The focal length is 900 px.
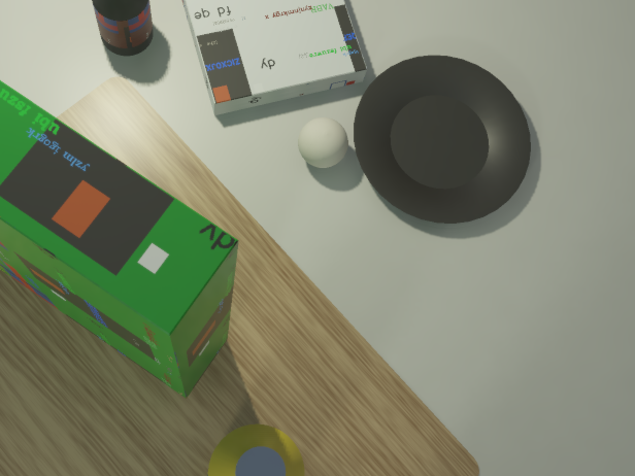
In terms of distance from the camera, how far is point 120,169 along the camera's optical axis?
1.440ft

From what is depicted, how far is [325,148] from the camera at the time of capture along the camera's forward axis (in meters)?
0.745

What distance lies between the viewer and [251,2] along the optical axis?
2.583 feet

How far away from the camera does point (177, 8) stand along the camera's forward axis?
80.7 cm

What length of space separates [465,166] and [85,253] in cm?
44.4

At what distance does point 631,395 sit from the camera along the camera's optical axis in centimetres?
75.9

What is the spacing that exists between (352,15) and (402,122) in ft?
0.373

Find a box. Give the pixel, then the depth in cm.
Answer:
[272,34], 78.1 cm

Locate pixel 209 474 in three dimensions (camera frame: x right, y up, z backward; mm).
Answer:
(-70, -153, -587)

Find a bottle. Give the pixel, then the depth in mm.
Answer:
(256,474), 542 mm

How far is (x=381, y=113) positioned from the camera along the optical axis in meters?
0.791

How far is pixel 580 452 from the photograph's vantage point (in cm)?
74.2

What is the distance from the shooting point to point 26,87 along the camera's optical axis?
2.529ft

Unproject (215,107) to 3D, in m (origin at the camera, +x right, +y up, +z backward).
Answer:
(-0.087, 0.111, -0.767)
